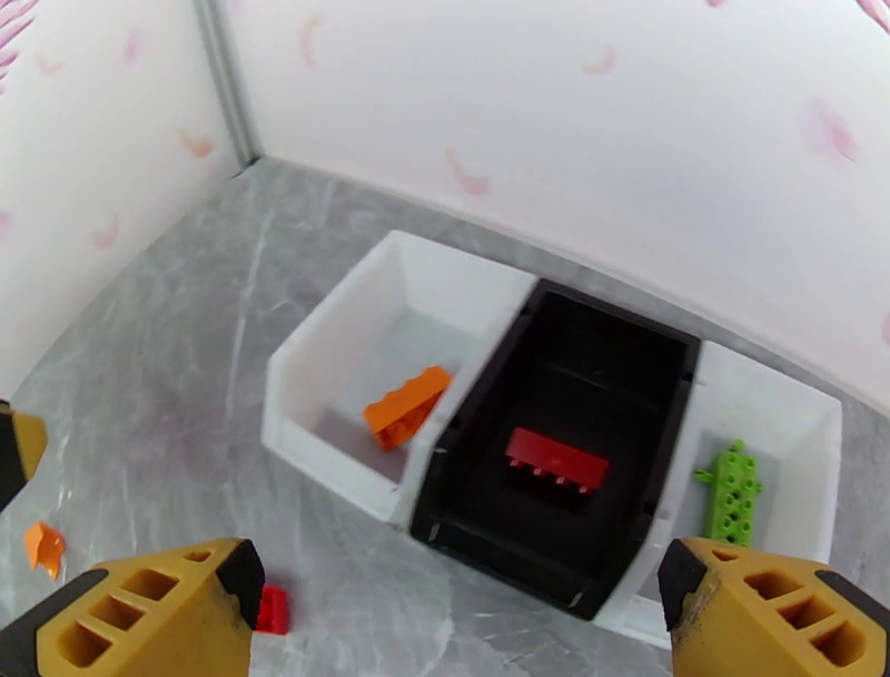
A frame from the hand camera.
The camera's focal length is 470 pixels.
1. If the green lego at pixel column 733, row 480 stays put and the orange lego at pixel column 396, row 417 is nudged so they separate, which way is the orange lego at pixel column 396, row 417 nudged, left or right, as the camera sees it?
(A) left (B) right
(A) left
2. To push the green lego at pixel column 733, row 480 aside, should the gripper travel along the left or right part of the frame?
(A) left (B) right
(B) right
3. Splitting the photo into two halves along a vertical line through the gripper, is the orange lego at pixel column 396, row 417 missing from the right or left part?
(A) left (B) right
(B) right
